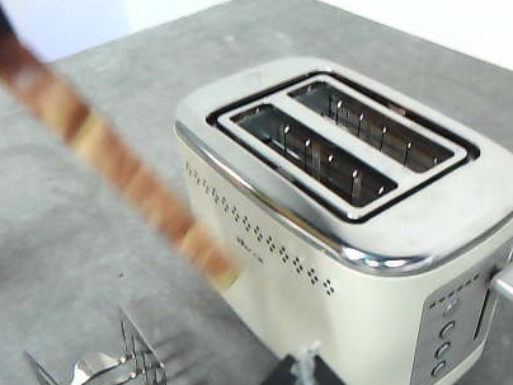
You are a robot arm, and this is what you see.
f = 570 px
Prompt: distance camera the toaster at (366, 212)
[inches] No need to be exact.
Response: 13 inches.

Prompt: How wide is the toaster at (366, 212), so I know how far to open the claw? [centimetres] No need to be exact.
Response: 26 centimetres.

